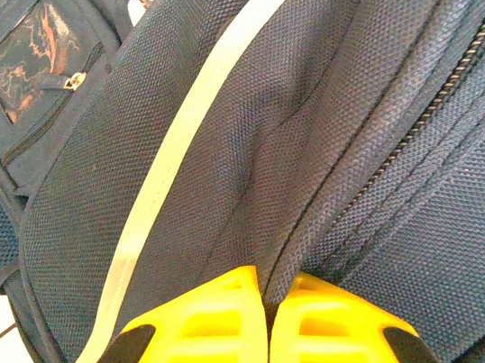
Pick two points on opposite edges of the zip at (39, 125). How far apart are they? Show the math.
True size ~ 10.3 cm
Endpoints: (5, 168), (104, 48)
Apparent size = sqrt((104 - 5)**2 + (168 - 48)**2) = 156 px
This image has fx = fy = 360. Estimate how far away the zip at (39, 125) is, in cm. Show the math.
Depth = focal length * true size / apparent size = 360 * 10.3 / 156 = 23.8 cm
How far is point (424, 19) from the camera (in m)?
0.067
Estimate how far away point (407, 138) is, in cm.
7.1
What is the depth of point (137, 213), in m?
0.128
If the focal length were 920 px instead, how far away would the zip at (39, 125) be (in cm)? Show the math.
Depth = focal length * true size / apparent size = 920 * 10.3 / 156 = 60.7 cm
